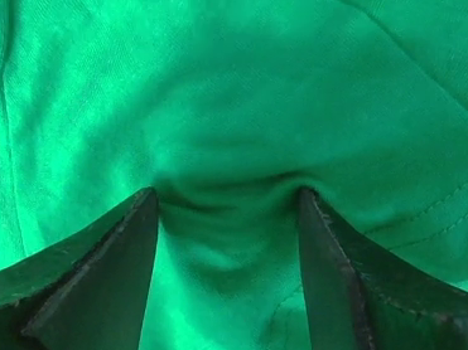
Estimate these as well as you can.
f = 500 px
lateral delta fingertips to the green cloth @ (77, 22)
That's 1.5 inches to the left.
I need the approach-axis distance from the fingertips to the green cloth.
About 1.0 inches, forward only.
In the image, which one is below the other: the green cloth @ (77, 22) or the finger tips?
The finger tips appear below the green cloth @ (77, 22) in the image.
